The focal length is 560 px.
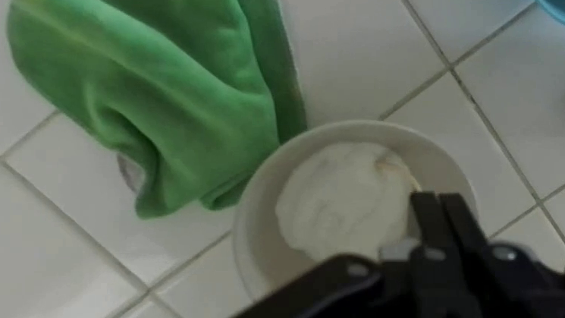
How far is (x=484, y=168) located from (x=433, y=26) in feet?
0.307

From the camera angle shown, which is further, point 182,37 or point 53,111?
point 53,111

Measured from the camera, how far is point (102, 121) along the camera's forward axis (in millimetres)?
295

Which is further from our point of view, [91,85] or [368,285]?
[91,85]

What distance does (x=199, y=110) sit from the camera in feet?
0.897

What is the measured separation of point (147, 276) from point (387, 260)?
245mm

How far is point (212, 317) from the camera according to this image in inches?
14.22

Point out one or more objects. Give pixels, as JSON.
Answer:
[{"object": "bowl", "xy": [255, 229]}]

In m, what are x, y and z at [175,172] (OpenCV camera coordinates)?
(-0.055, 0.007, 0.296)

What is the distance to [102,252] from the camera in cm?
34.1

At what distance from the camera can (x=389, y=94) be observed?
310 mm

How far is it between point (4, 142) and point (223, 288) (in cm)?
14.8

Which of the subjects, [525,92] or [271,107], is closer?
[271,107]

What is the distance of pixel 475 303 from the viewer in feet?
0.321

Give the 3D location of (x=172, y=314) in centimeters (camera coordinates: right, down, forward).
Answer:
(-6.9, 9.9, 35.9)

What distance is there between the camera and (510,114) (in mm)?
316

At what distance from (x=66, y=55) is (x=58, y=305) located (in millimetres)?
160

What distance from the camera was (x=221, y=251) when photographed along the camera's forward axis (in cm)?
34.3
